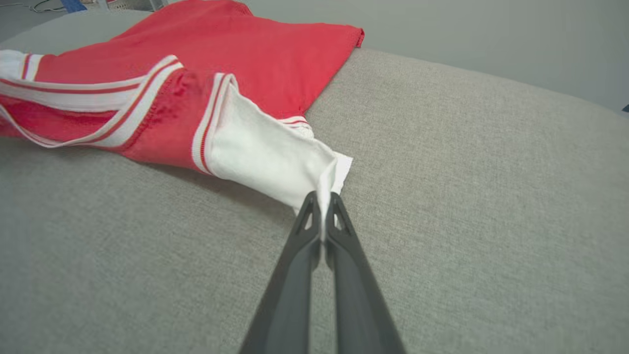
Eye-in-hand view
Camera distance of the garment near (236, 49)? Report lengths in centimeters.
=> Around 29.3 cm.
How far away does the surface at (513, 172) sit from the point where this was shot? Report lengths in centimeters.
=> Around 20.3 cm.
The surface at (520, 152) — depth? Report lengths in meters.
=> Around 0.218 m.
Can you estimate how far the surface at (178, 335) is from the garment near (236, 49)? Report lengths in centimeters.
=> Around 29.3 cm.
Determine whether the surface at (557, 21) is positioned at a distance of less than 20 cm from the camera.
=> No.
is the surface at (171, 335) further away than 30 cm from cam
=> No.
